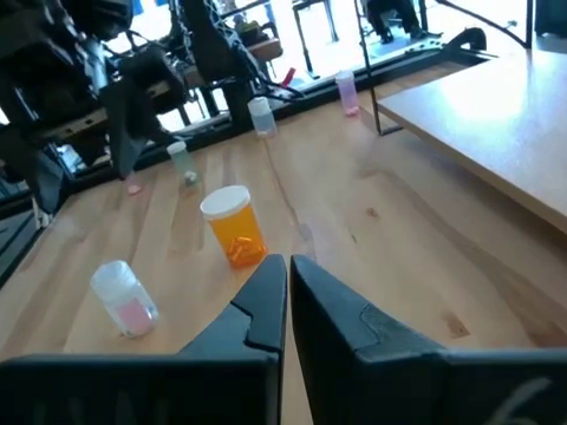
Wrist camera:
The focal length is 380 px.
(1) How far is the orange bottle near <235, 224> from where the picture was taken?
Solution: Around 33.3cm.
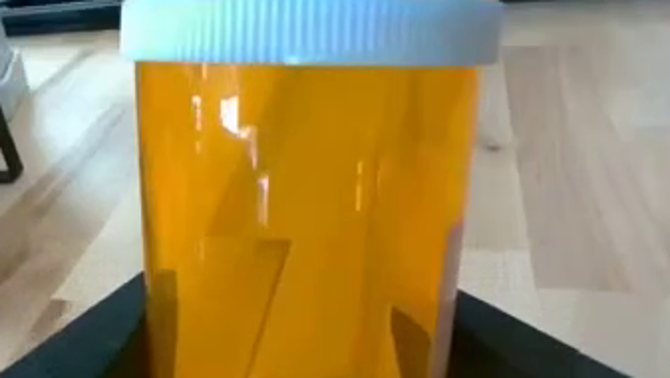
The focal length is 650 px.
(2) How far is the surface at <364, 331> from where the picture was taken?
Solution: Around 8.0cm.
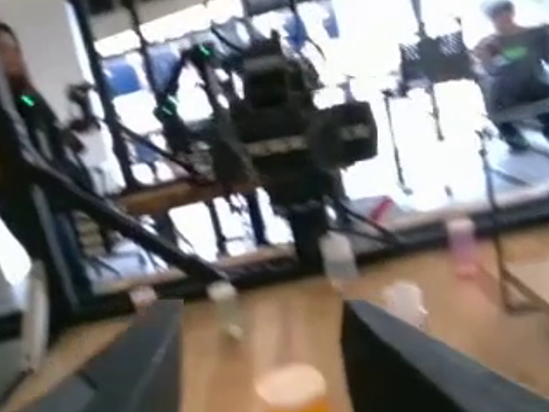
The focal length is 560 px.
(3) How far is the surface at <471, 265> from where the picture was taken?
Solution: Around 51.6cm.
